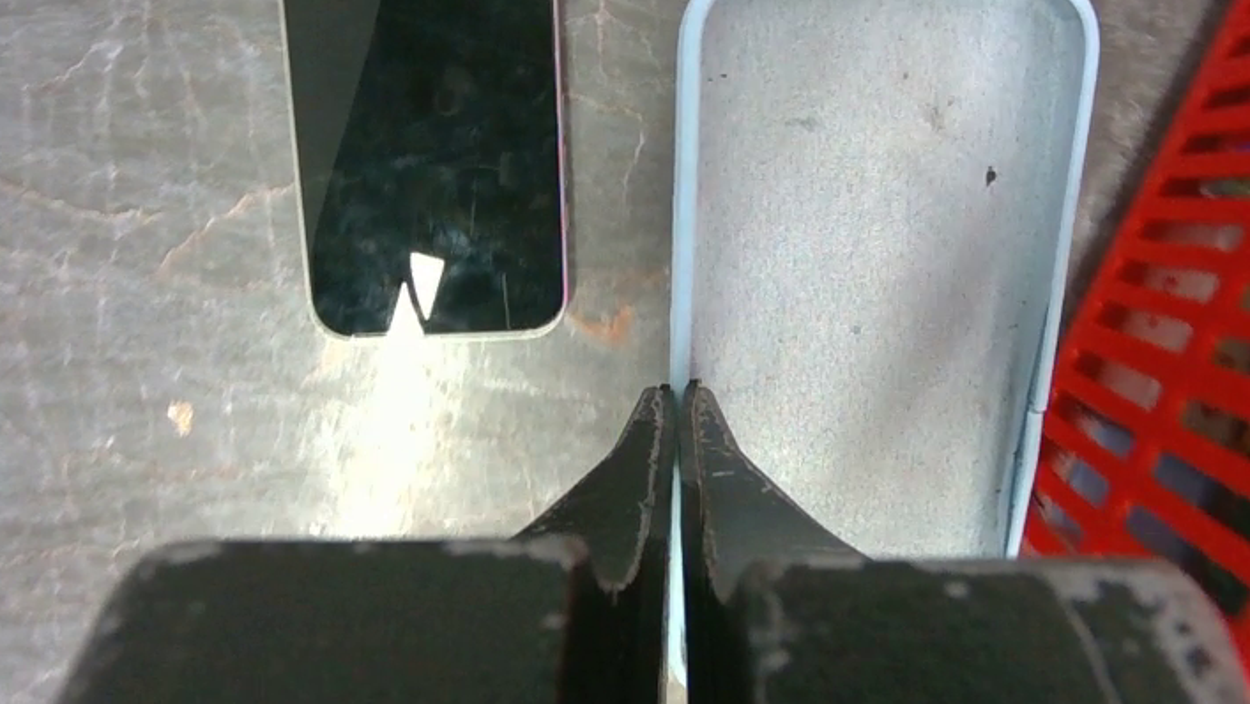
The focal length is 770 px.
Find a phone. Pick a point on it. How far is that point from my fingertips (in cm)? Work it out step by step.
Where the fingertips would meet: at (680, 405), depth ≈ 14.9 cm
Phone: at (419, 7), depth ≈ 20.3 cm
Forward = object depth - fingertip depth = 20.3 - 14.9 = 5.4 cm
Right of the fingertips ≈ -7.0 cm
Down from the fingertips ≈ -9.9 cm
Total distance = √(forward² + right² + down²) = √(5.4² + (-7.0)² + (-9.9)²) = 13.3 cm
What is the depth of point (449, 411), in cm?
23.1
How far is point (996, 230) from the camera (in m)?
0.147
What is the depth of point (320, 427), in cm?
22.6
